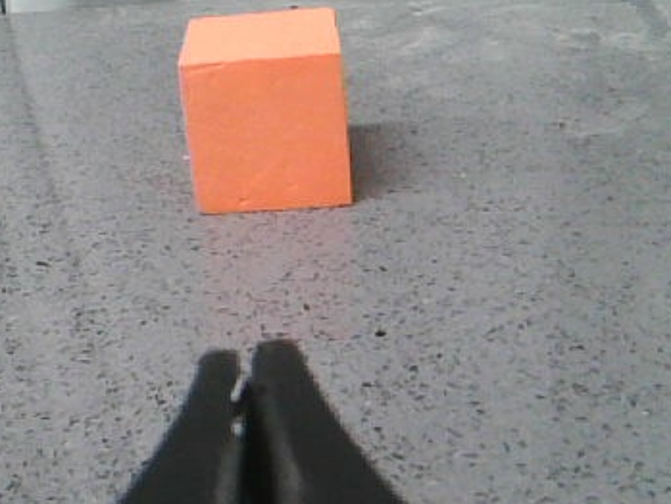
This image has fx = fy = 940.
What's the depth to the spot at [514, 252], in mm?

329 mm.

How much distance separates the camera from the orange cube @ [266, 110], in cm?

34 cm.

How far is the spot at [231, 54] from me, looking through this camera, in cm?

34 cm.

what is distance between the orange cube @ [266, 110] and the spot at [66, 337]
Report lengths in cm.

11 cm.

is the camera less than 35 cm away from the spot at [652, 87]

No.

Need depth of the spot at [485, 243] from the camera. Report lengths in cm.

33 cm.

